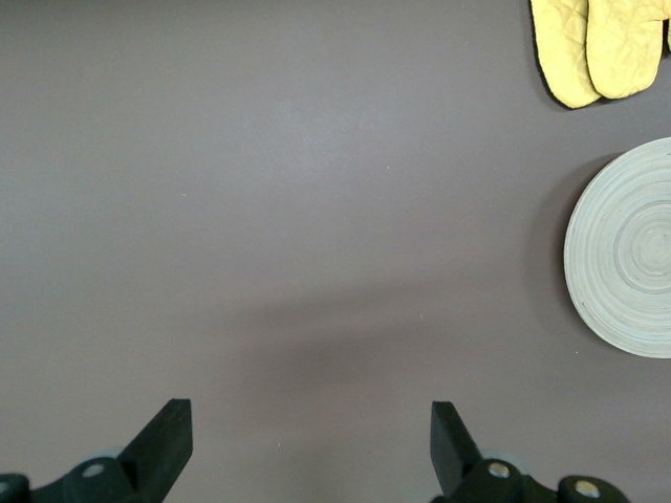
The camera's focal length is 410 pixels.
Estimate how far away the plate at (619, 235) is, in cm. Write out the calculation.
Actual span ≈ 26.0 cm
Edges: (617, 158), (617, 346)
Span in the image = 346 − 158 = 188 px
Distance from the camera = focal length × actual span ÷ span in the image = 410 × 26.0 ÷ 188 = 56.7 cm
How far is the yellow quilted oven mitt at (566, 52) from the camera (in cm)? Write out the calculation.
Actual span ≈ 5.7 cm
Edges: (538, 56), (584, 50)
Span in the image = √((584 − 538)² + (56 − 50)²) = 46 px
Distance from the camera = focal length × actual span ÷ span in the image = 410 × 5.7 ÷ 46 = 50.8 cm
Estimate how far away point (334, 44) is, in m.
0.527
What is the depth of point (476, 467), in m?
0.108
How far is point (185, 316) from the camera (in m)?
0.570
